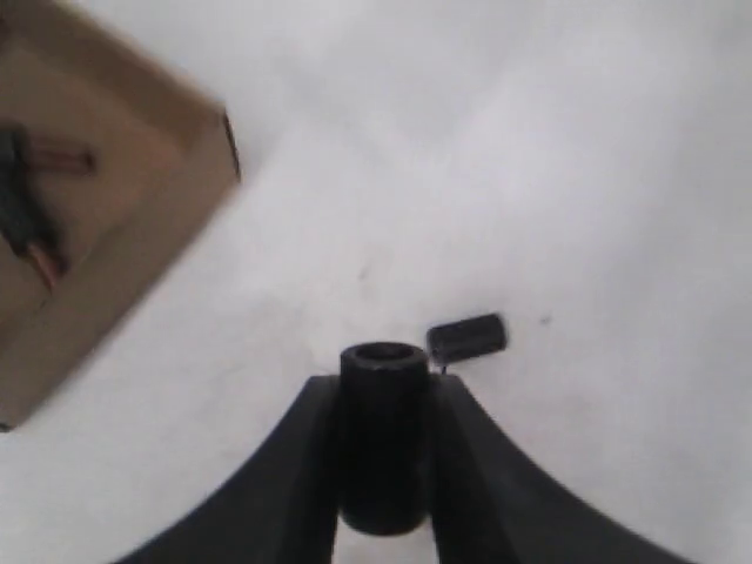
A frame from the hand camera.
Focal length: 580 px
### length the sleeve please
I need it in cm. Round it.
4

